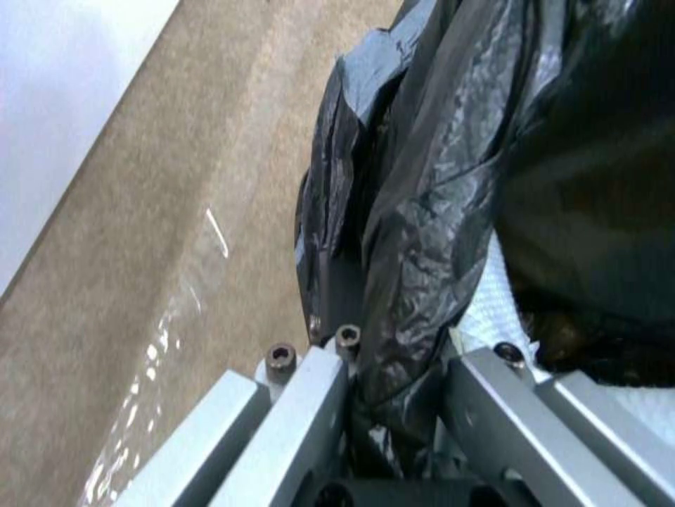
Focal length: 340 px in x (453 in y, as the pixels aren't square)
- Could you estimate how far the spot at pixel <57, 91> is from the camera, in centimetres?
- Around 36 centimetres.
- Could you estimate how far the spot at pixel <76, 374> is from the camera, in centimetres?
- Around 37 centimetres.
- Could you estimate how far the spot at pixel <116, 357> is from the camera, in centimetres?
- Around 39 centimetres.
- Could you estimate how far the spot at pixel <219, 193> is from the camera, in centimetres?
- Around 49 centimetres.
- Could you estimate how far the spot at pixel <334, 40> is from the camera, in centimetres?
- Around 66 centimetres.
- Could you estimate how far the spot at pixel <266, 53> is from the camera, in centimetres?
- Around 60 centimetres.
